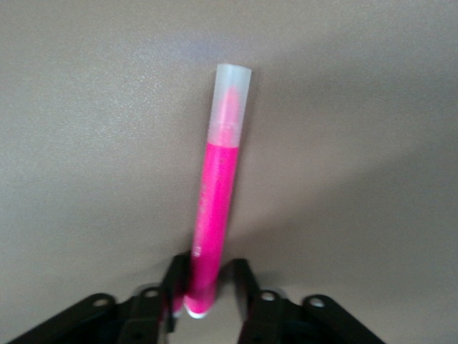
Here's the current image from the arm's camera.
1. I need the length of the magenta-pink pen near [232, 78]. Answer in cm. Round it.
I make the magenta-pink pen near [232, 78] about 13 cm.
